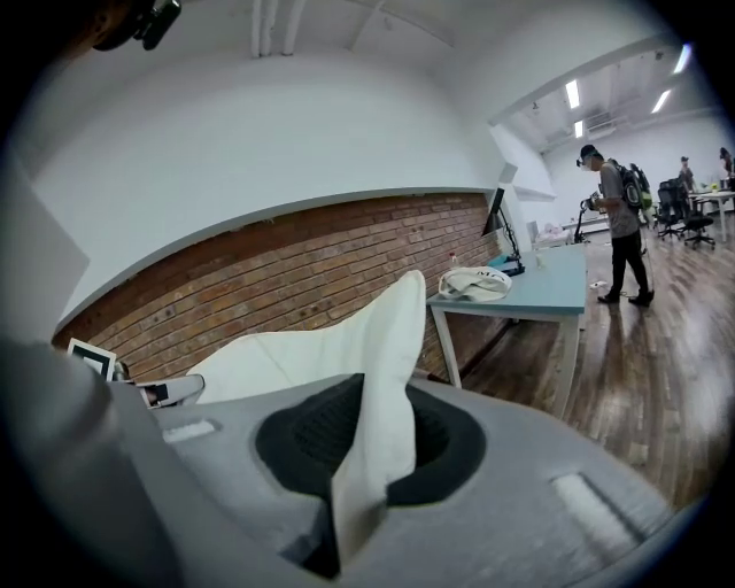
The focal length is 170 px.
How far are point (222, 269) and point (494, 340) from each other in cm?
206.5

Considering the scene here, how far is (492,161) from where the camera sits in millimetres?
1247

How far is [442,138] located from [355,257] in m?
1.247

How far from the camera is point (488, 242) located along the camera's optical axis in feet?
4.773

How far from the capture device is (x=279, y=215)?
2.396 feet

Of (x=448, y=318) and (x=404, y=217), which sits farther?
(x=448, y=318)

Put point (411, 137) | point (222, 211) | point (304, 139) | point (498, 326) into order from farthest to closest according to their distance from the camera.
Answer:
point (498, 326), point (411, 137), point (304, 139), point (222, 211)

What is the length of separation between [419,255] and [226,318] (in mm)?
1093

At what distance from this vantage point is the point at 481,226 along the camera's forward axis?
4.644 feet

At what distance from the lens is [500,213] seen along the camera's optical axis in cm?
83.3

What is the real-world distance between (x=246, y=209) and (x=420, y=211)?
1.002 meters

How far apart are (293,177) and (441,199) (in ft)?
3.455

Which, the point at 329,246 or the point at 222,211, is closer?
the point at 222,211

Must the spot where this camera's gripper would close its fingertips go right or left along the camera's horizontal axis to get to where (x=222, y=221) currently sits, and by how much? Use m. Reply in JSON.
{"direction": "left", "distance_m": 0.563}

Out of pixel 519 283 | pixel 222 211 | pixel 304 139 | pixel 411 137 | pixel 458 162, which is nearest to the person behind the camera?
pixel 222 211

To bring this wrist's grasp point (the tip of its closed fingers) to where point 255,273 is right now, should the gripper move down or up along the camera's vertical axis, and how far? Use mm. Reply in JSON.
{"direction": "up", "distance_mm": 128}

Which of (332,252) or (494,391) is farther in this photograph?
(494,391)

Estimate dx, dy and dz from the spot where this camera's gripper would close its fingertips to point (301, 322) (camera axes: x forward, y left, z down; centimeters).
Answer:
(66.0, 31.7, 9.2)

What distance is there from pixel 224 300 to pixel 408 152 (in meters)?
1.282

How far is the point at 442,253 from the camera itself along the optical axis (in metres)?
1.161

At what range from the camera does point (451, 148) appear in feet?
3.621

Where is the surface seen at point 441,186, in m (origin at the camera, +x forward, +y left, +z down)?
(1.003, -0.462, -0.688)

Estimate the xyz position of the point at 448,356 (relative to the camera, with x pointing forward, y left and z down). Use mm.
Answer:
(1087, -524, 448)

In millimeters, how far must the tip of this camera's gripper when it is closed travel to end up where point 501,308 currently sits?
759

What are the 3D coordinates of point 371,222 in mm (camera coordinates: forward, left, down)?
(933, -1, -383)

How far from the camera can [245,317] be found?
663 millimetres

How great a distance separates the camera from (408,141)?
2.983 feet
